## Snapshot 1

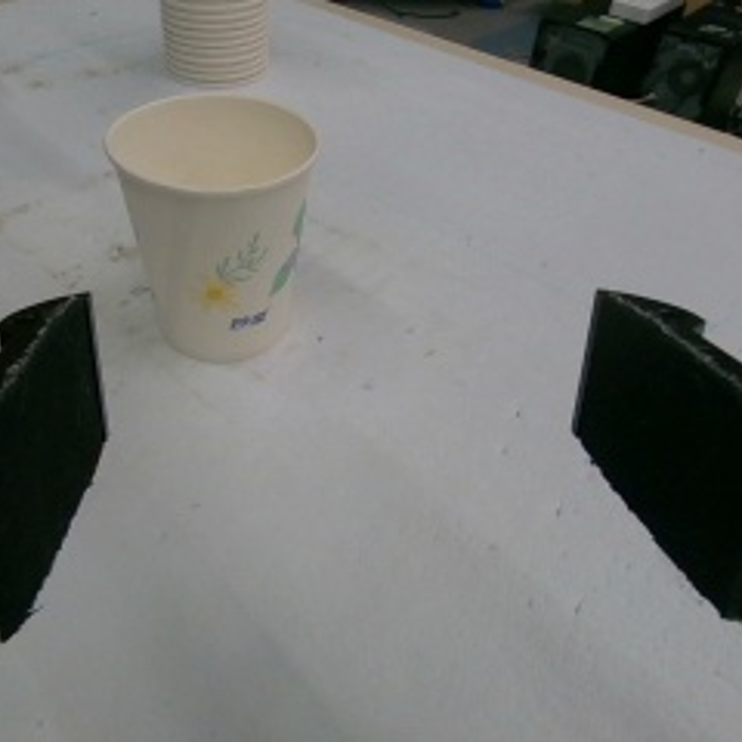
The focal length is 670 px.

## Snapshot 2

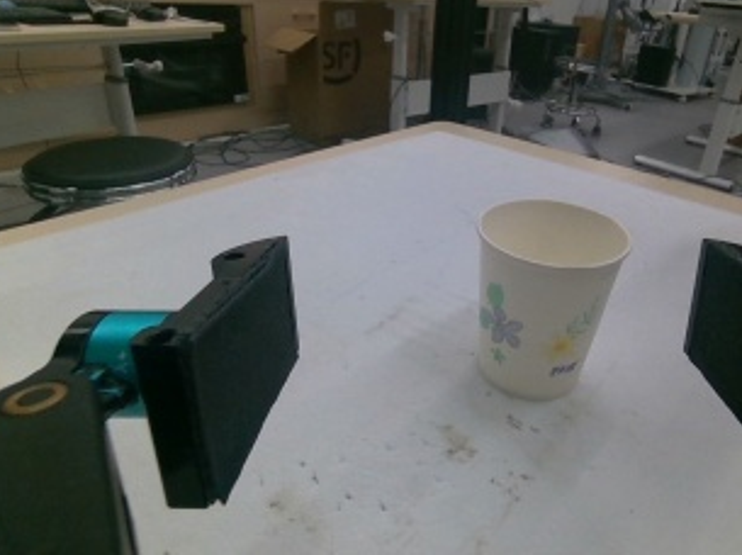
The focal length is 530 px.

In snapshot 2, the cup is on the right.
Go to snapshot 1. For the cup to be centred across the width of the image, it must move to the right.
